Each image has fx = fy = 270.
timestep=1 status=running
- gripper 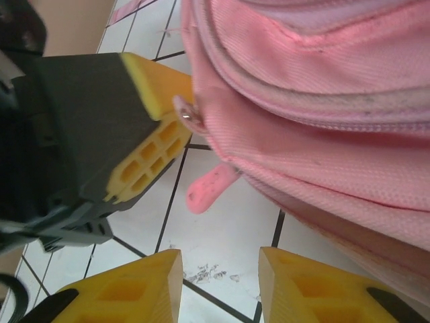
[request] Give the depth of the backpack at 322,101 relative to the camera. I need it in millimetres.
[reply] 70 mm
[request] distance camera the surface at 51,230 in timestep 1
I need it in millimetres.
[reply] 94 mm
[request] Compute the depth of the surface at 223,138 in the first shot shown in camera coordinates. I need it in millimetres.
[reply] 77 mm
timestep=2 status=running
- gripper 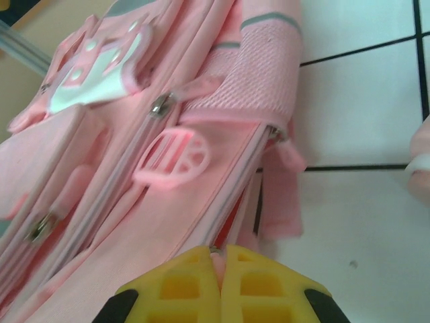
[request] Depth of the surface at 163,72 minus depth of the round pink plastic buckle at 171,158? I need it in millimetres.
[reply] 39 mm
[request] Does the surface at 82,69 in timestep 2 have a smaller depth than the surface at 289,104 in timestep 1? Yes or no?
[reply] no
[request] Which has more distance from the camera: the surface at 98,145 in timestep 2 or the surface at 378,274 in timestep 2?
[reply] the surface at 98,145 in timestep 2
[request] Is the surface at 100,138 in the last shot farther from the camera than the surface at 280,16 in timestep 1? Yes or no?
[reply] yes
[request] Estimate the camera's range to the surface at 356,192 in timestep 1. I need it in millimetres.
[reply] 61 mm
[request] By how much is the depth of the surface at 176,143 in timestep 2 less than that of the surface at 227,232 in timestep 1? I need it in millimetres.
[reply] 42 mm
